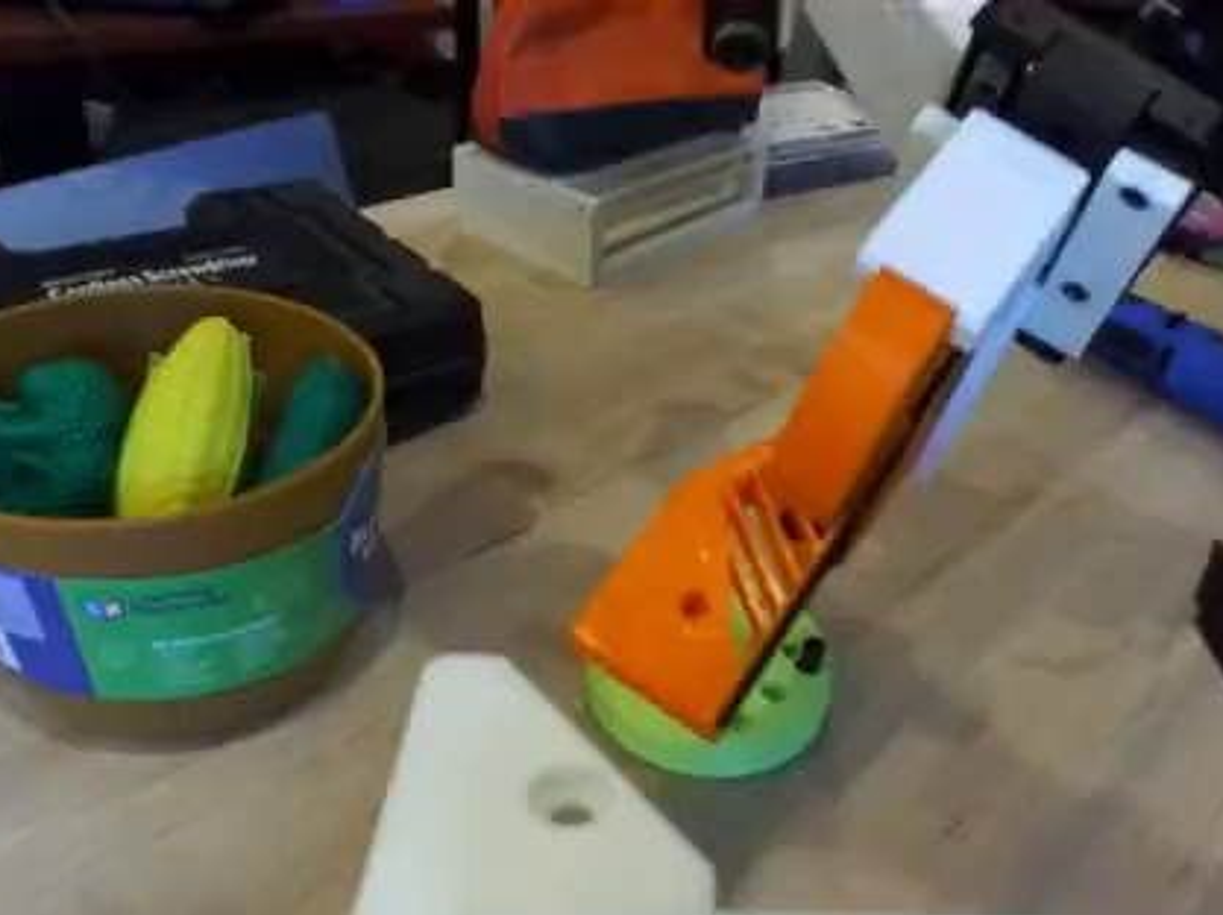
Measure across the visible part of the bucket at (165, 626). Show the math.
Real size ≈ 15.2 cm
Edge pixels: (126, 291), (126, 743)
Size in the image = 743 - 291 = 452 px
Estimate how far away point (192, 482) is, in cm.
31.7
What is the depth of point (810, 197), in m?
0.788
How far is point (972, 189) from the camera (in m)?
0.238
